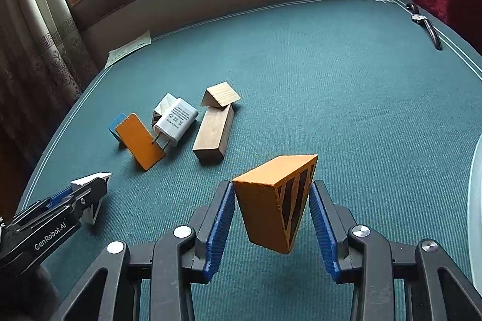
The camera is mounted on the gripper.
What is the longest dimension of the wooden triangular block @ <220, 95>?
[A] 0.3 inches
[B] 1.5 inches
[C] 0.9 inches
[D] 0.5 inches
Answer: B
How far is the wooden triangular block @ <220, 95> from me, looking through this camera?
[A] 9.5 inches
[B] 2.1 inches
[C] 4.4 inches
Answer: A
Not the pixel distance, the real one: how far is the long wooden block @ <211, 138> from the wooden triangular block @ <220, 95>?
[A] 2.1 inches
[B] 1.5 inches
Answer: A
